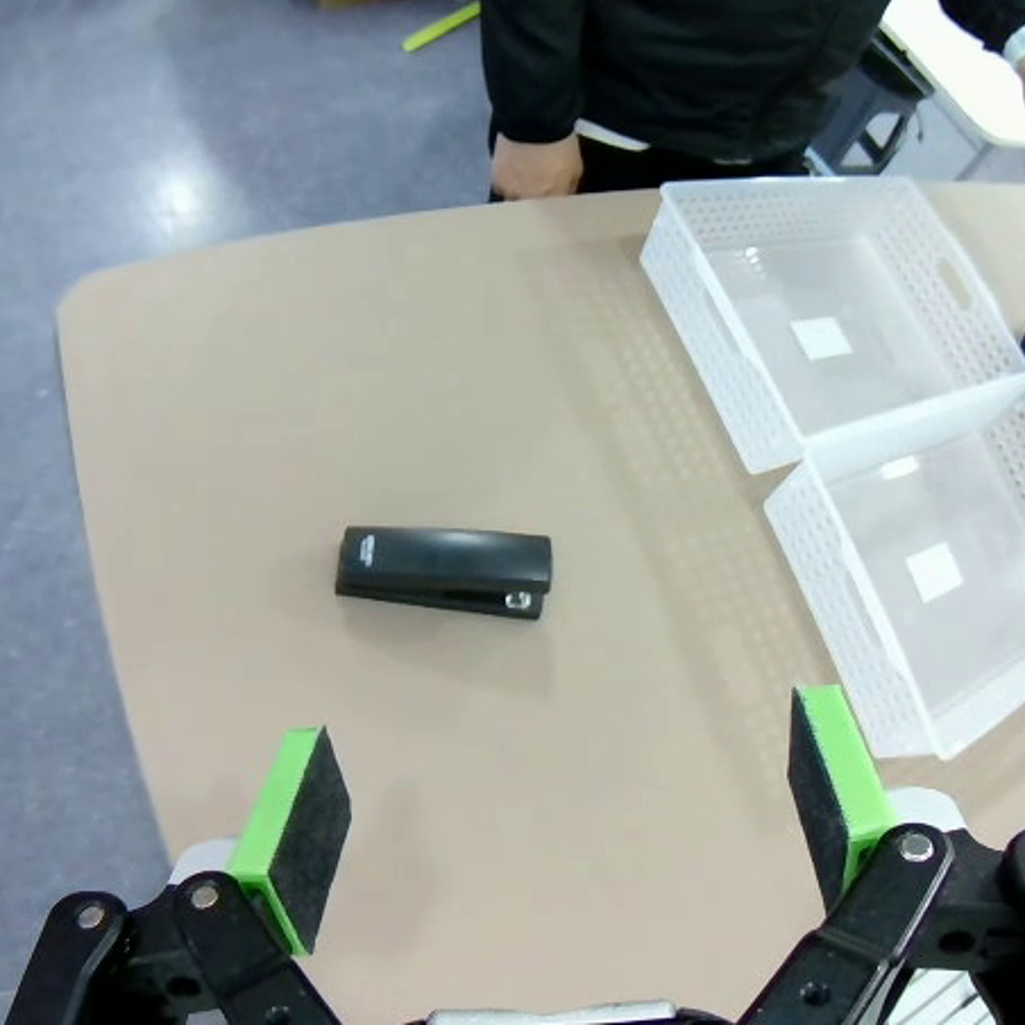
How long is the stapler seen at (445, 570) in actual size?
11.3 cm
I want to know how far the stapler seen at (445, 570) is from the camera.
42.7 cm
